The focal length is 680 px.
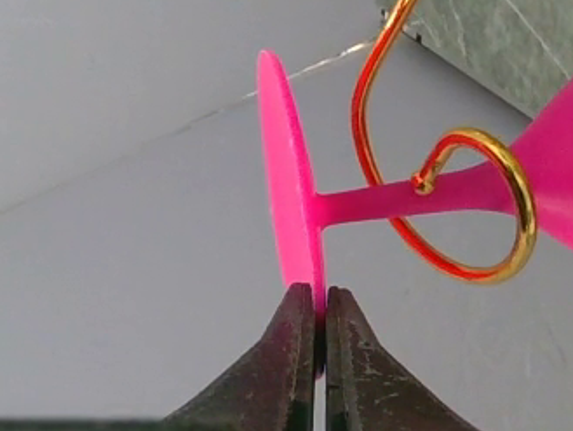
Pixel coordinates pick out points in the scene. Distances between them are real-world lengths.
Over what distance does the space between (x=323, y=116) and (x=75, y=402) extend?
0.341 meters

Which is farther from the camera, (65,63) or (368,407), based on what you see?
(65,63)

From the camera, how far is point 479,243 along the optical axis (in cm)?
53.3

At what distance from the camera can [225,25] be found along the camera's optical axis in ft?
2.034

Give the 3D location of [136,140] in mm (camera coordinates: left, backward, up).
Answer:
(136, -635, 69)

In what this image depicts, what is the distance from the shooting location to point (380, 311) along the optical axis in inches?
19.51

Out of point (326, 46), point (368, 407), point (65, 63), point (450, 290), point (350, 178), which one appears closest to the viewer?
point (368, 407)

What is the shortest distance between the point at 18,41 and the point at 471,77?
1.309ft

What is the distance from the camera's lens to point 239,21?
62.6cm

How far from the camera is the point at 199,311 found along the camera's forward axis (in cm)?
50.7

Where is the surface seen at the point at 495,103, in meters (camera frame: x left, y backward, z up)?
(-0.203, -0.648, 0.108)

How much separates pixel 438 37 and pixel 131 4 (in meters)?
0.286

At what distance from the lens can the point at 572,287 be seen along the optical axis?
0.497 m

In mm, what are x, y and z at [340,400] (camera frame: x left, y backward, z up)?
(-7, -85, -23)

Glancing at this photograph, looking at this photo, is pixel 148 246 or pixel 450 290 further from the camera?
pixel 148 246

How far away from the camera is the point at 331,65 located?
0.714 meters

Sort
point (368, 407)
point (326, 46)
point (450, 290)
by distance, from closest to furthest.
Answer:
point (368, 407), point (450, 290), point (326, 46)

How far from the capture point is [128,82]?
598 mm

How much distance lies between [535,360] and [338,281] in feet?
0.499

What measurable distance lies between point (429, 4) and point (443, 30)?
0.028 metres

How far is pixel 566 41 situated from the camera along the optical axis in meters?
0.516

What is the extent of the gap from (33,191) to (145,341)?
0.640ft

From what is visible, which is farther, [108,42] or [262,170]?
[262,170]
